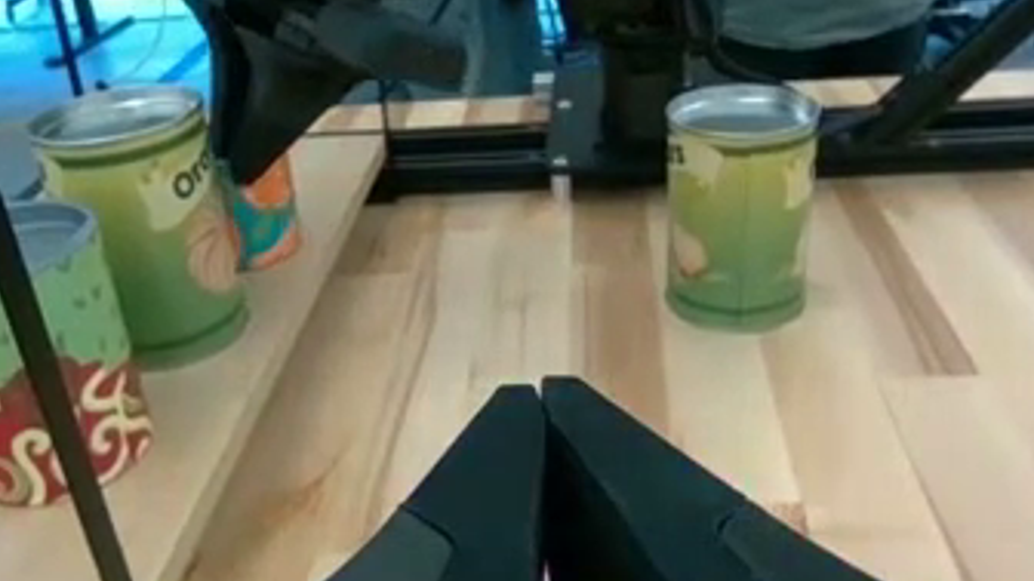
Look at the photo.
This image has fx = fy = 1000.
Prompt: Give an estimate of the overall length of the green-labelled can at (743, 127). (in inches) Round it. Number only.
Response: 4

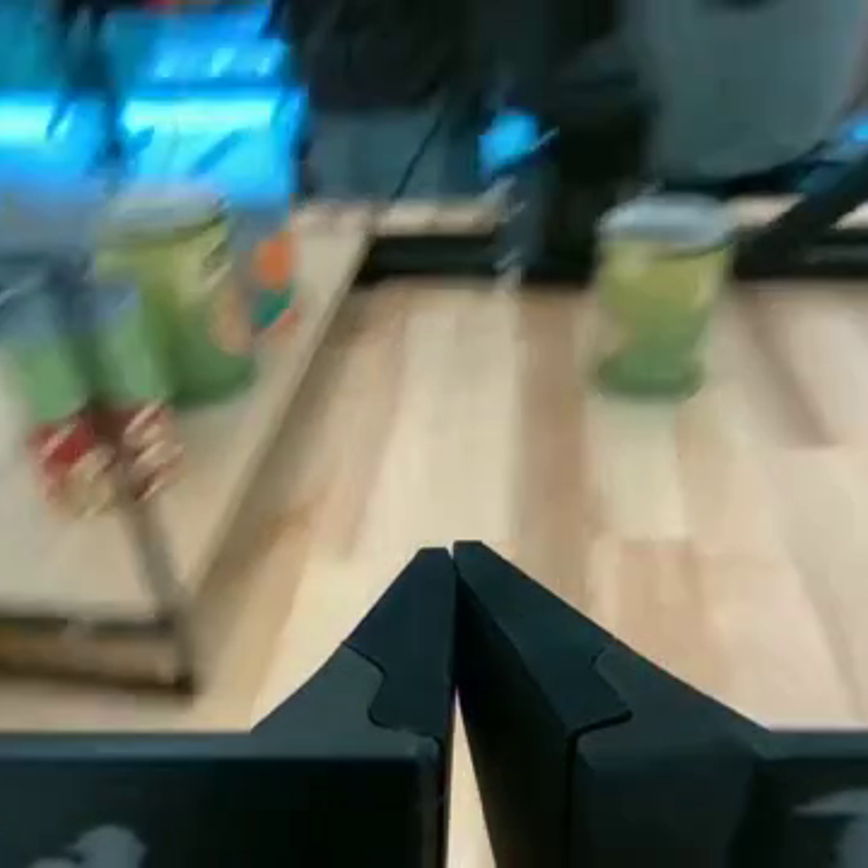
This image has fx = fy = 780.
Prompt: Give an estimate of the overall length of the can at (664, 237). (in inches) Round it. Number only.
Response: 4

